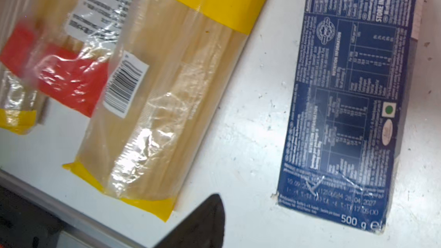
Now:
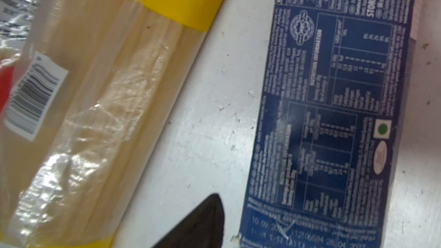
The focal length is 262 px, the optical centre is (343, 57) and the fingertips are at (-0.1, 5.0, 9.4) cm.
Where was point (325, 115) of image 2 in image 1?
[344, 98]
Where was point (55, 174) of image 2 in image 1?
[139, 144]
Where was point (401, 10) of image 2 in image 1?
[403, 16]
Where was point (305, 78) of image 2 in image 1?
[328, 70]
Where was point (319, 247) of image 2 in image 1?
[339, 202]
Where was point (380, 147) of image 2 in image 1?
[387, 124]
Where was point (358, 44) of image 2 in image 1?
[369, 43]
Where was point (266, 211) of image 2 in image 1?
[298, 173]
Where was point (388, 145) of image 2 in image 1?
[394, 122]
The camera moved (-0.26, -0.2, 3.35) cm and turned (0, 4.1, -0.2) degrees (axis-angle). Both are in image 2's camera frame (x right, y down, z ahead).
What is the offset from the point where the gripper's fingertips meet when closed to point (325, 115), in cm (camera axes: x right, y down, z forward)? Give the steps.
Same point in image 1: (344, 98)
Lens distortion: small
Without the rotation = (344, 98) rotated by (0, -4.1, 0.2) degrees = (325, 98)
Disparity in y = 98 − 115 = -17 px
Pixels from centre = 98 − 57 = 41 px
Depth = (focal length × move down − pixels from centre × move ahead) ÷ disparity = (262 × (-0.2) − 41 × 3.35) ÷ (-17) = (-52.4 − 137.35) ÷ (-17) = -189.75 ÷ (-17) = 11.2 cm
Right of the camera ≈ -0.8 cm
Down from the camera ≈ 2.3 cm
Offset = (right, down, depth) − fingertips = (-0.8, 2.3, 11.2) − (-0.1, 5.0, 9.4) = (-0.7, -2.7, 1.8) cm
Between the fingers? no
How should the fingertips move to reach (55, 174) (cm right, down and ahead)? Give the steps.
Same point in image 1: (139, 144)
Lens distortion: small
Without the rotation = (139, 144) rotated by (0, -4.1, 0.2) degrees = (107, 149)
Disparity in x = 107 − 55 = 52 px
Pixels from centre = 107 − 343 = -236 px
Depth = (focal length × move right − pixels from centre × move ahead) ÷ disparity = (262 × (-0.26) − (-236) × 3.35) ÷ 52 = (-68.12 − (-790.6)) ÷ 52 = 722.48 ÷ 52 = 13.9 cm
Right of the camera ≈ -15.3 cm
Down from the camera ≈ 5.8 cm
Offset = (right, down, depth) − fingertips = (-15.3, 5.8, 13.9) − (-0.1, 5.0, 9.4) = (-15.2, 0.8, 4.5) cm
Between the fingers? no
